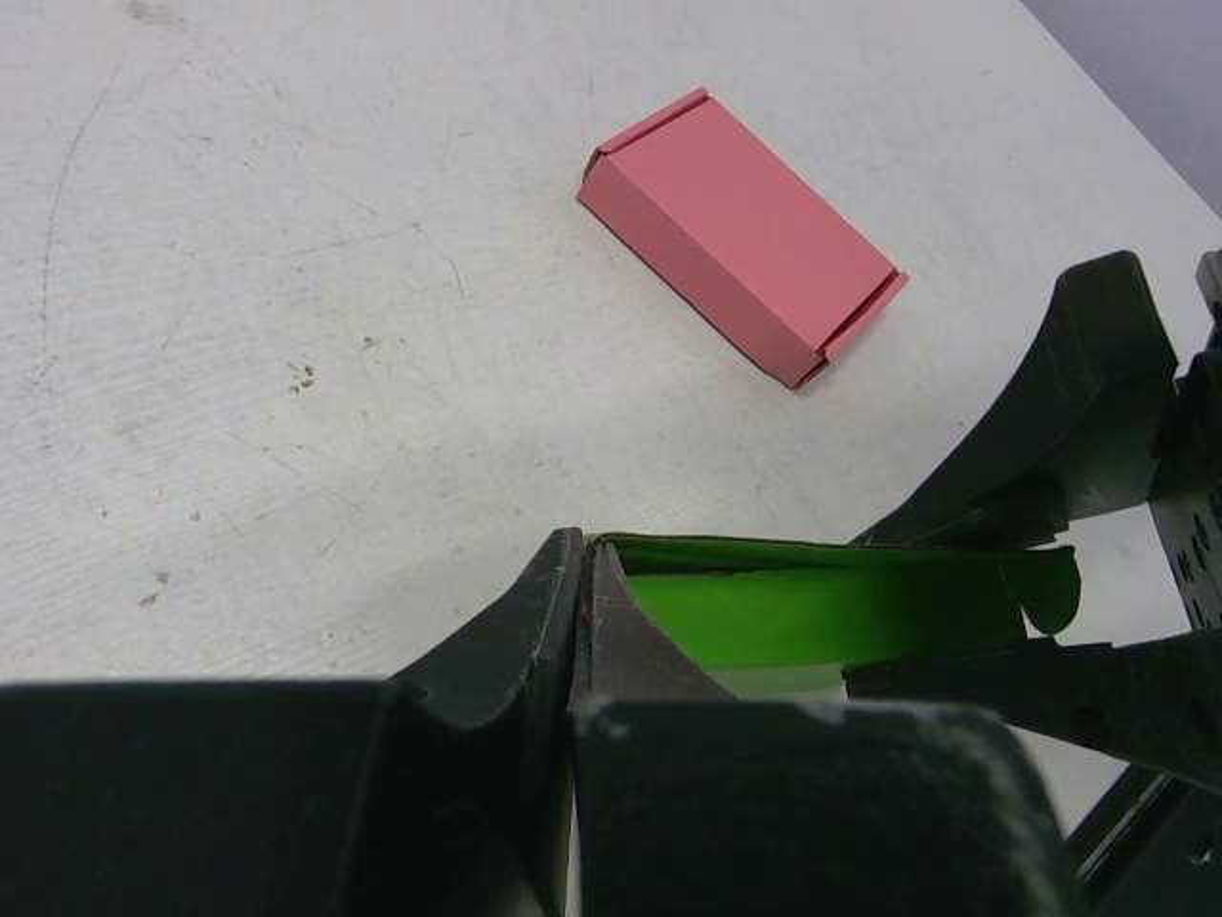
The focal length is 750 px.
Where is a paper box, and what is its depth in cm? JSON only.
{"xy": [741, 230], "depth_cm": 31.4}
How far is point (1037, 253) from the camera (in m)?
0.432
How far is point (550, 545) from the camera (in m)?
0.135
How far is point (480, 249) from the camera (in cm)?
29.5
